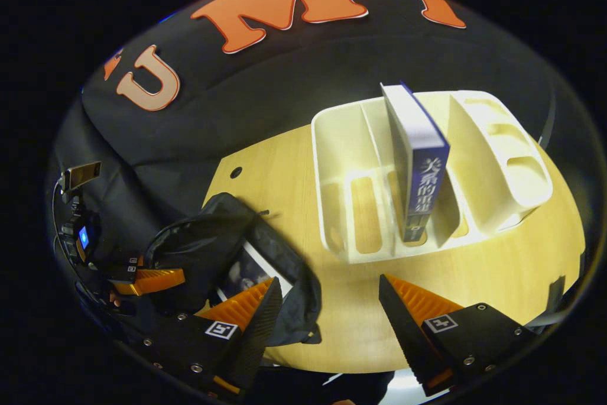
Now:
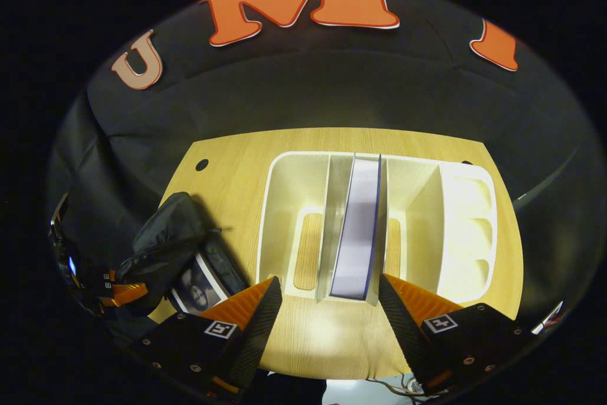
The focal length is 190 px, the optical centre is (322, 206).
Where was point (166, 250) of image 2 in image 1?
[210, 226]
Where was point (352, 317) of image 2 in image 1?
[432, 273]
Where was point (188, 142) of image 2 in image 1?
[217, 160]
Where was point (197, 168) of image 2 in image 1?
[231, 176]
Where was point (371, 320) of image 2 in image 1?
[453, 271]
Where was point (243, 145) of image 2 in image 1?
[273, 146]
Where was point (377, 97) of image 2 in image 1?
[379, 74]
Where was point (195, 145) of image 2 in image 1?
[225, 160]
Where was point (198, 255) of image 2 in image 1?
[245, 243]
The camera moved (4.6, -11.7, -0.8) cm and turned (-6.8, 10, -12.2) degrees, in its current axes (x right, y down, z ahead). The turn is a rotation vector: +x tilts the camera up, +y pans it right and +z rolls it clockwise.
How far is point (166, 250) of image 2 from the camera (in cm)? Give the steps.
Same point in image 1: (210, 226)
Lens distortion: too large to triangulate
Depth ~ 22.7 cm
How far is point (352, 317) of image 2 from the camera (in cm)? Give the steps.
Same point in image 1: (432, 273)
Lens distortion: too large to triangulate
Depth ~ 29.4 cm
